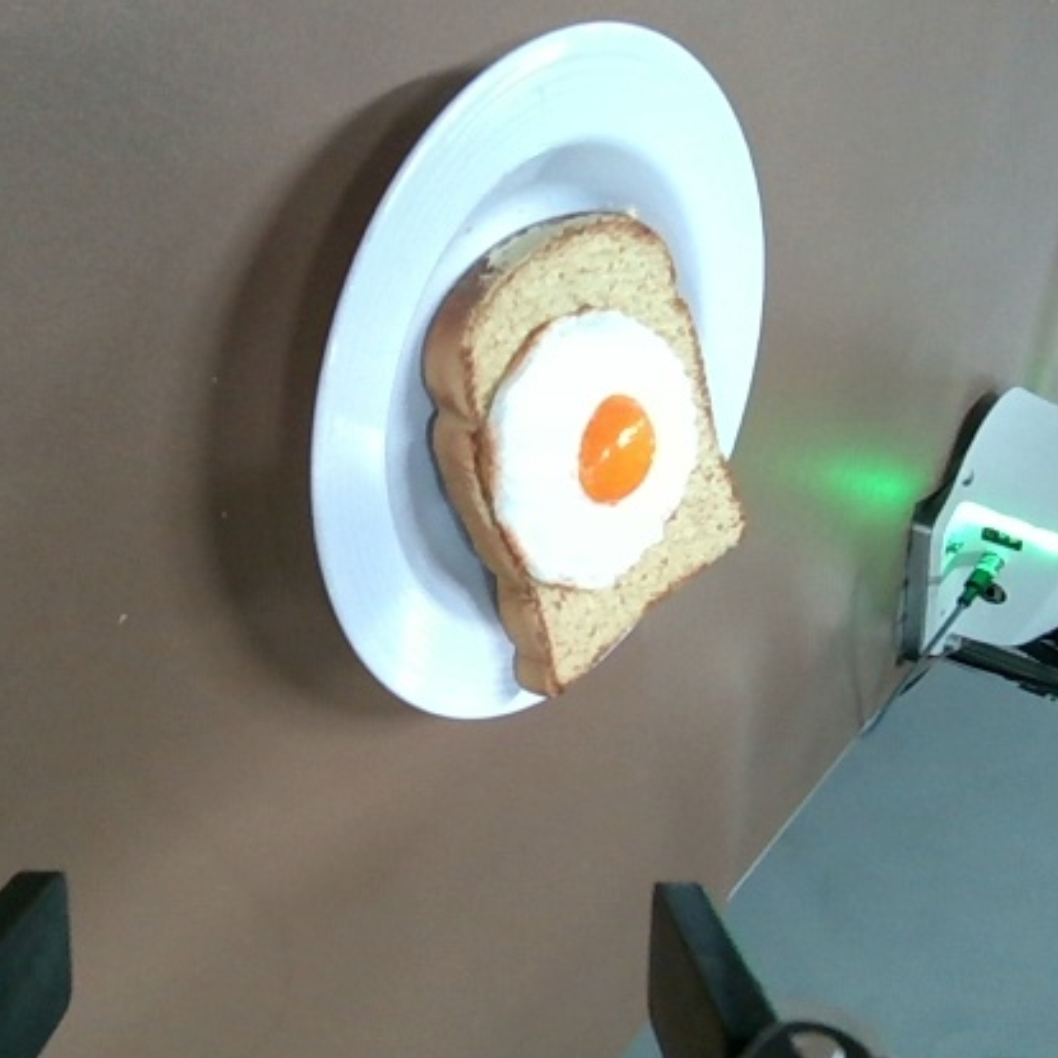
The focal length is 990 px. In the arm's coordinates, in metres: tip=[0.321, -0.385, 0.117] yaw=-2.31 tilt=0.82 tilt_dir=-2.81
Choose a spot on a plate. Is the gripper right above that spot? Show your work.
Plate: pixel (600, 115)
Going straight down, the gripper lands at: (34, 656)
Offset right in the image ≈ 0.175 m
Offset up in the image ≈ 0.119 m
Image right, in the arm's axes = (cos(yaw), sin(yaw)) = (cos(-2.31), sin(-2.31)) = (-0.674, -0.739)
Image up, in the arm's axes = (-sin(yaw), cos(yaw)) = (0.739, -0.674)
Move = offset right * image right + offset up * image up = 0.175 * (-0.674, -0.739) + 0.119 * (0.739, -0.674) = (-0.030, -0.210) m
Target = tip + move = (0.321, -0.385) + (-0.030, -0.210) = (0.291, -0.595) m
Length of the move = sqrt((-0.030)^2 + (-0.210)^2) = 0.212 m
Lined up (within 0.02 m)? 0.212 >= 0.02, so no
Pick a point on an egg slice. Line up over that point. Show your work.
Egg slice: pixel (595, 421)
Going straight down, the gripper lands at: (34, 656)
Offset right in the image ≈ 0.169 m
Offset up in the image ≈ 0.032 m
Image right, in the arm's axes = (cos(yaw), sin(yaw)) = (cos(-2.31), sin(-2.31)) = (-0.674, -0.739)
Image up, in the arm's axes = (-sin(yaw), cos(yaw)) = (0.739, -0.674)
Move = offset right * image right + offset up * image up = 0.169 * (-0.674, -0.739) + 0.032 * (0.739, -0.674) = (-0.090, -0.146) m
Target = tip + move = (0.321, -0.385) + (-0.090, -0.146) = (0.231, -0.531) m
Length of the move = sqrt((-0.090)^2 + (-0.146)^2) = 0.172 m
Lined up before moving (within 0.02 m)? 0.172 >= 0.02, so no
